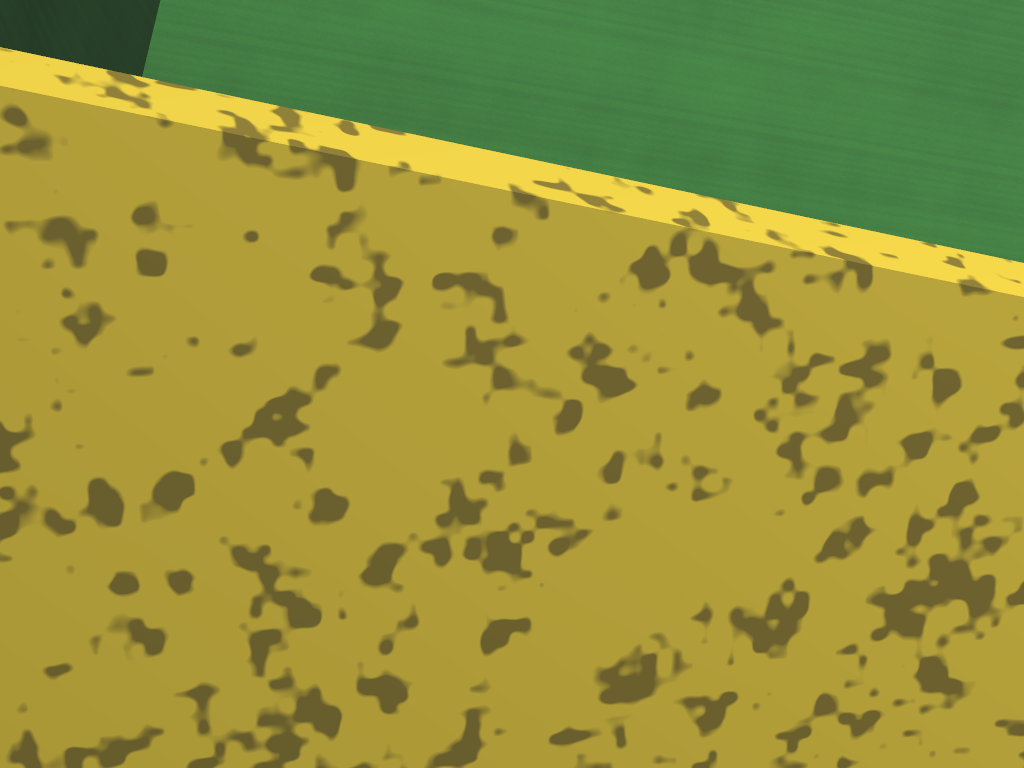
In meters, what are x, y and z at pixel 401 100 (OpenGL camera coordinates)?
(-0.035, 0.089, -0.792)

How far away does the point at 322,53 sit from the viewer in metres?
0.776

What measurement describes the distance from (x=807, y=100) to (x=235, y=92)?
0.640 ft

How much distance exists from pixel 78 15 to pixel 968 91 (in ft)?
0.991

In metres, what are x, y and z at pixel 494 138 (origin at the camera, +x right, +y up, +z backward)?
(-0.006, 0.079, -0.809)

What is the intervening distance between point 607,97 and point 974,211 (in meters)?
0.151

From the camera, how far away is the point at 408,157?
45.7 centimetres

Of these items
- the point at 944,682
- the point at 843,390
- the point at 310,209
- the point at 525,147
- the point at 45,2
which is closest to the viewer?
the point at 310,209

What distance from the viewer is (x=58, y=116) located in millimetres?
434

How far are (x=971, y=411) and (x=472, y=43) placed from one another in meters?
0.331

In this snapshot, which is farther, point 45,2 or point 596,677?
point 45,2

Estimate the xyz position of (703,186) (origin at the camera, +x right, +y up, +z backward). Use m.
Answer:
(0.064, 0.066, -0.842)

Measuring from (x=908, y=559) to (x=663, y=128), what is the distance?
341 millimetres

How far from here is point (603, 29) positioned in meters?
0.803

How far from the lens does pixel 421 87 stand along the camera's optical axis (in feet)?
2.598

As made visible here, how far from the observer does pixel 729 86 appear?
82.7cm

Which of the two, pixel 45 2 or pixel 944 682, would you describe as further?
pixel 45 2

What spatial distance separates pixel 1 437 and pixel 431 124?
0.358 meters

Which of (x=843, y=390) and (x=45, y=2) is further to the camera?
(x=45, y=2)

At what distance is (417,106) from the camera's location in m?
0.795

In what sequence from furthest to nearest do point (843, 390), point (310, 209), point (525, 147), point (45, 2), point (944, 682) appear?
point (45, 2) → point (525, 147) → point (944, 682) → point (843, 390) → point (310, 209)

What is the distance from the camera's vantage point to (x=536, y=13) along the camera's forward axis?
79.2cm

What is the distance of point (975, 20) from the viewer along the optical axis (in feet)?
2.773
